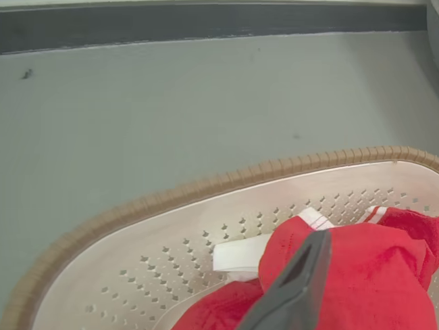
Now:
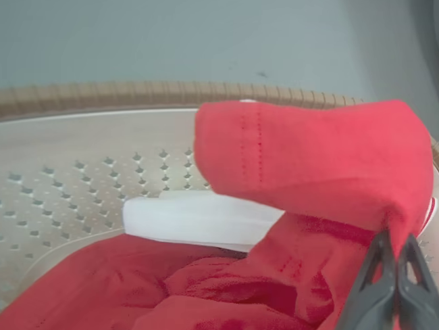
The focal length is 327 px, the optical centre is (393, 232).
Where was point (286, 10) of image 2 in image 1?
[306, 78]
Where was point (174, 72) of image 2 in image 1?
[231, 151]
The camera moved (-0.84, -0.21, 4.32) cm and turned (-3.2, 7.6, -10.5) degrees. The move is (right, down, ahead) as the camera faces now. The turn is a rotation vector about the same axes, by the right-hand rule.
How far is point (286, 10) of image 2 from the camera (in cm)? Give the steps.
Match in image 1: (306, 78)
Lens distortion: too large to triangulate
Depth by eye ≈ 35.1 cm
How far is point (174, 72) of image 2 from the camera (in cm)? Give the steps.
Match in image 1: (231, 151)
Lens distortion: too large to triangulate
Depth by eye ≈ 27.5 cm
